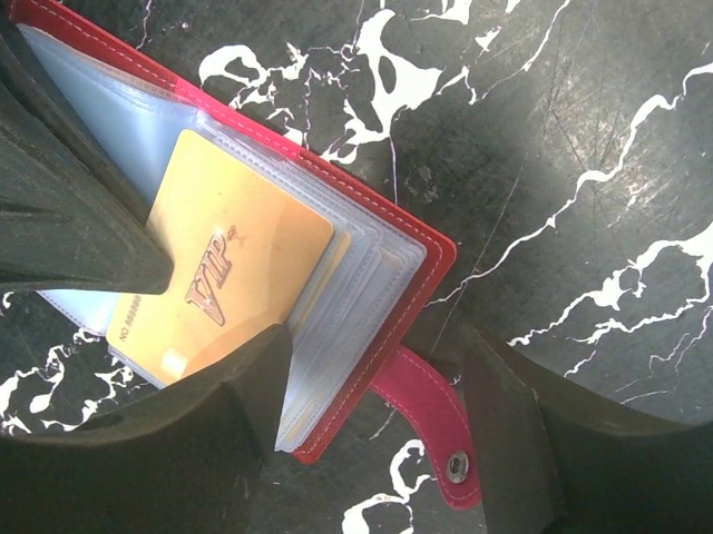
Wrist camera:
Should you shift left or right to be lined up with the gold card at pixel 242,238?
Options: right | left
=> left
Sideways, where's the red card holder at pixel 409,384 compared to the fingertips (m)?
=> 0.012 m right
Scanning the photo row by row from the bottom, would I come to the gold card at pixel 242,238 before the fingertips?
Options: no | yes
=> no
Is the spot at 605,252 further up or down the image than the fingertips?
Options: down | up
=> up
